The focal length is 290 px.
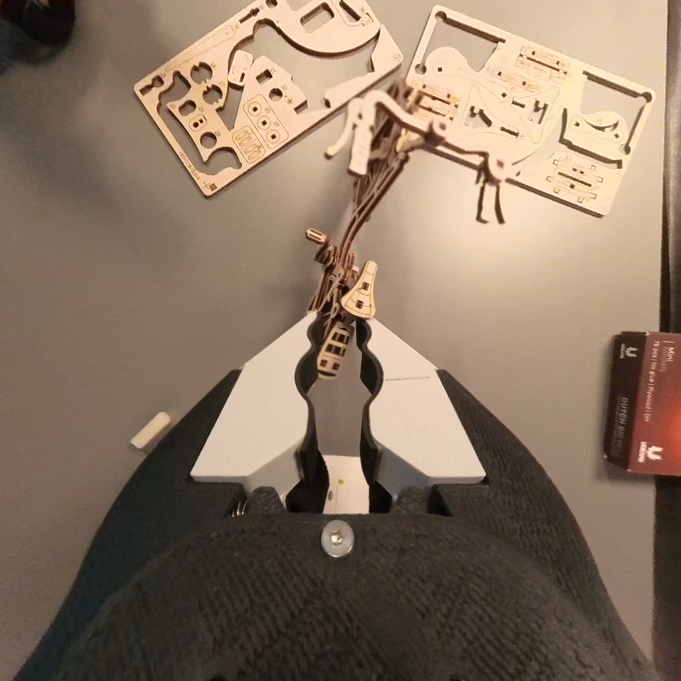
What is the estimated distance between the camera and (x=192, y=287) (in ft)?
0.67

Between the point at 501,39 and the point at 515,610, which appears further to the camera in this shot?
the point at 501,39

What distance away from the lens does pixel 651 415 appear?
186 millimetres

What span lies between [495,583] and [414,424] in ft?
0.12

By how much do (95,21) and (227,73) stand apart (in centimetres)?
9.8

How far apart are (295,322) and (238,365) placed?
5.2cm

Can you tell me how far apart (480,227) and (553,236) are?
0.173 feet

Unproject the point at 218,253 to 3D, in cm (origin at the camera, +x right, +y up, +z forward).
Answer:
(-8.6, 6.2, 20.2)

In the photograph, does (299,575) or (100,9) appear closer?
(299,575)

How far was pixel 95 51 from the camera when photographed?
198mm

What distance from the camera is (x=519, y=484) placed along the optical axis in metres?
0.06

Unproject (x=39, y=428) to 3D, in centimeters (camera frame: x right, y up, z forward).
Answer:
(-21.5, -6.3, 20.4)

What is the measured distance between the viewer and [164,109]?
0.657ft

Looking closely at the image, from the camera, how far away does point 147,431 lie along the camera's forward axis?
19.7 cm

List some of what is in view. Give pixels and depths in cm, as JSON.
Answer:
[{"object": "dark red box", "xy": [641, 401], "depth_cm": 18.6}, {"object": "saddle", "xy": [360, 291], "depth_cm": 12.6}, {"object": "small white stick", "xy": [150, 429], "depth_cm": 19.7}]

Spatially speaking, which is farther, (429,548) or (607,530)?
(607,530)

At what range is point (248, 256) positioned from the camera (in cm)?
20.3

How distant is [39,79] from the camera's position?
0.20 m
